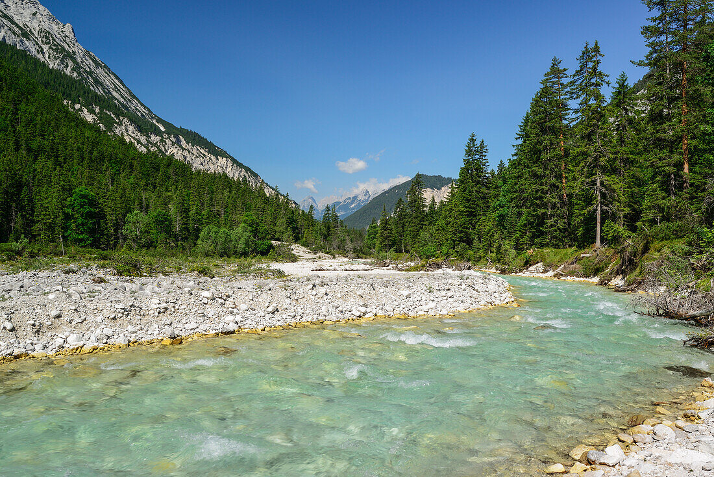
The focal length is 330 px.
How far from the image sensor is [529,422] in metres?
5.43

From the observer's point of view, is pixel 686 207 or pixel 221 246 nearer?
pixel 686 207

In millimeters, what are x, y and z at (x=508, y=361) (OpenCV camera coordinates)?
(3883, 3151, 8328)

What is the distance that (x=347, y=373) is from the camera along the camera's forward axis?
25.1 feet

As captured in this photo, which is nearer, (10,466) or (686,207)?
(10,466)

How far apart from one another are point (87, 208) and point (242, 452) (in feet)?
224

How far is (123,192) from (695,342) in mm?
91286

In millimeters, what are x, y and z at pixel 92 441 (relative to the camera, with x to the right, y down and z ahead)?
(-3954, 3032, 4859)

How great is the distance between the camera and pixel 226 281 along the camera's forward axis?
722 inches

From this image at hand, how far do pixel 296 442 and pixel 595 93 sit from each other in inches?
1499

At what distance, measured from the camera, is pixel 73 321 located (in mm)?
9414

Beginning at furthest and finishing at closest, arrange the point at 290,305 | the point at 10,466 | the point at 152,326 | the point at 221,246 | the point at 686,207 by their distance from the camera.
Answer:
the point at 221,246, the point at 686,207, the point at 290,305, the point at 152,326, the point at 10,466

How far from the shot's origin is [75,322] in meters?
9.40

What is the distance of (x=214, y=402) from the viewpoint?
614cm

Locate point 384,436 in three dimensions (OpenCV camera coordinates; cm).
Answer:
(44, 313, 516)

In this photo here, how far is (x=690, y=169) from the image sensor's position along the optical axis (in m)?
22.9

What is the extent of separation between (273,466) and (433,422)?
2670 millimetres

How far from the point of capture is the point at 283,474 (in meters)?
4.25

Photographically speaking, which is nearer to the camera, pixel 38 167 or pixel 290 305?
pixel 290 305

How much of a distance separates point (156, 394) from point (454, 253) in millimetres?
48786

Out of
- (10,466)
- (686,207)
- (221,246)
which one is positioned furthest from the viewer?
(221,246)

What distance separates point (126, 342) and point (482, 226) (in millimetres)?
45723

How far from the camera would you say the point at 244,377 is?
734cm
